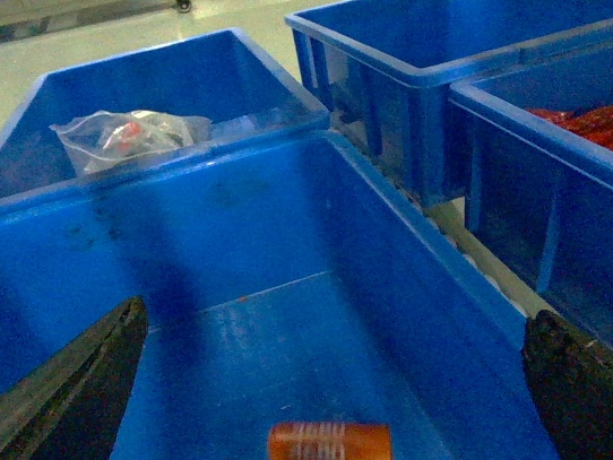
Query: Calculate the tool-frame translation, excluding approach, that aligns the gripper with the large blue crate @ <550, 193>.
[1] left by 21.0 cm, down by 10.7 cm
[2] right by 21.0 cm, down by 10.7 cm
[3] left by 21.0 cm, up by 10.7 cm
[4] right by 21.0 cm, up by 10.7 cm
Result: 2
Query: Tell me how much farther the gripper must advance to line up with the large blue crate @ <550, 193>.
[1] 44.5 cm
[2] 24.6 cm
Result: 2
